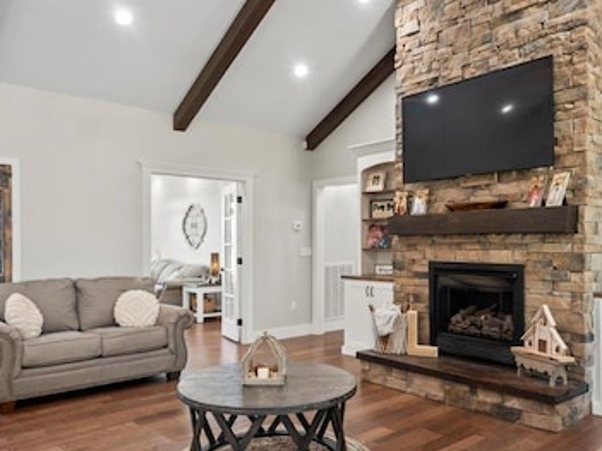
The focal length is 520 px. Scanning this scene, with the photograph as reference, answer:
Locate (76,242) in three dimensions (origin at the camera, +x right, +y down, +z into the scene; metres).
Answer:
(-2.36, 0.19, 5.52)

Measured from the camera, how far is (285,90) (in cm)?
644

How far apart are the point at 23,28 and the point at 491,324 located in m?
4.84

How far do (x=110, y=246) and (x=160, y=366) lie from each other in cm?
163

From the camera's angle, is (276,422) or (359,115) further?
(359,115)

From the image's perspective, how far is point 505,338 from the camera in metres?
4.36

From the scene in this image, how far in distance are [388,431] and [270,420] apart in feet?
2.72

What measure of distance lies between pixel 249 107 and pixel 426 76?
7.62ft

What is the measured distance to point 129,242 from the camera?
5.89 metres

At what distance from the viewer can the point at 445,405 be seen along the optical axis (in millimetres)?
4121

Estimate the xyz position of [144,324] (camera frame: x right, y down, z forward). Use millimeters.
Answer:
(-1467, 939, 4908)

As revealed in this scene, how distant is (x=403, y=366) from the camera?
14.7 feet

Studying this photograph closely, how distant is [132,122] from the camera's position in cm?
596

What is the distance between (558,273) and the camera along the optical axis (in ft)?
13.3

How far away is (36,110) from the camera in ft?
17.5

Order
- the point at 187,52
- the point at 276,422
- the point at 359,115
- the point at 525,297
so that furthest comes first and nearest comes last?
the point at 359,115
the point at 187,52
the point at 525,297
the point at 276,422

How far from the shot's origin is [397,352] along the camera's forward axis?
15.7ft

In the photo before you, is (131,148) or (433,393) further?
(131,148)

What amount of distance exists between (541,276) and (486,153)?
3.73 feet

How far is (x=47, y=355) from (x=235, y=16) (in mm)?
3534

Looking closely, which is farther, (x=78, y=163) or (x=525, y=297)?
(x=78, y=163)

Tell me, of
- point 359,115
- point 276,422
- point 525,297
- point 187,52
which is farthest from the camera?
point 359,115

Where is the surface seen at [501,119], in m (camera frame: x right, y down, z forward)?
(1.68, -0.89, 4.43)
